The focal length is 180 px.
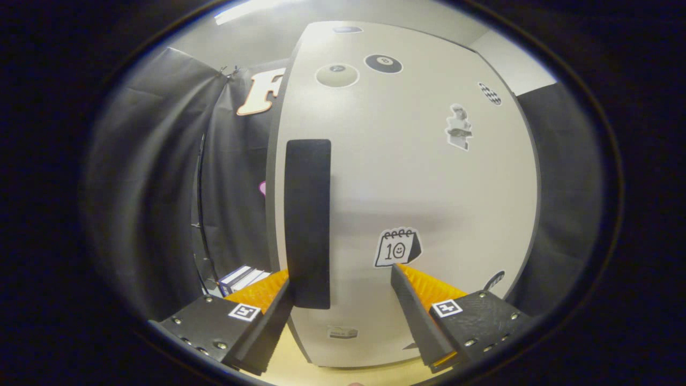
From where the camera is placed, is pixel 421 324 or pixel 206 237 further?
pixel 206 237

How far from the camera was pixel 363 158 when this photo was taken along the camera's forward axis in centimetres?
14.6

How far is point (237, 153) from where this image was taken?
64.9cm

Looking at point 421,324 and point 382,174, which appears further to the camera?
point 382,174

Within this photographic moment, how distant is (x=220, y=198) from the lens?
25.59 inches

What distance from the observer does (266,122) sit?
2.173ft

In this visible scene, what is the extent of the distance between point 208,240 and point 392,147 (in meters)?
0.922

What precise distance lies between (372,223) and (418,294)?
0.078 m

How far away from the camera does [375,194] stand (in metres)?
0.149

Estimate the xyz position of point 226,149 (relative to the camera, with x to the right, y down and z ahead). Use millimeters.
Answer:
(-563, -267, 642)

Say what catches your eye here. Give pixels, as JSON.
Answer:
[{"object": "white cabinet door", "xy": [429, 177]}]

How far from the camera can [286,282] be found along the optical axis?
11.6cm

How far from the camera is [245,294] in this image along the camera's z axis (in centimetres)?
8.8

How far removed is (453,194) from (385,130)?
99 mm

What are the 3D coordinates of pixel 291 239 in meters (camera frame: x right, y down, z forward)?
(-0.040, 0.032, 0.117)

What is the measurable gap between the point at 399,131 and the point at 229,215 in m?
0.779

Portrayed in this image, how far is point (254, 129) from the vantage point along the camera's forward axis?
0.657 metres
